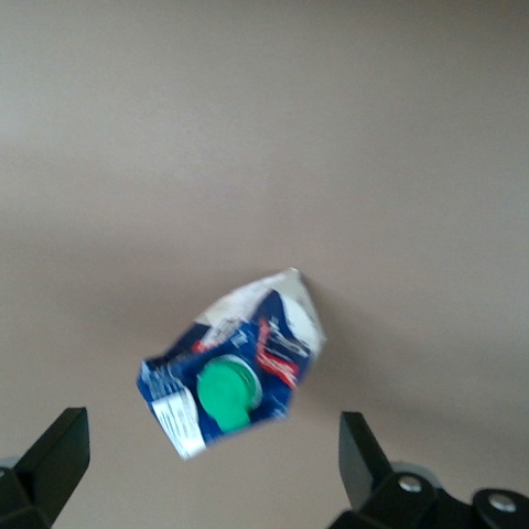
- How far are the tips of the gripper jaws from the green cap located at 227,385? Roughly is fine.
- Approx. 6 centimeters.
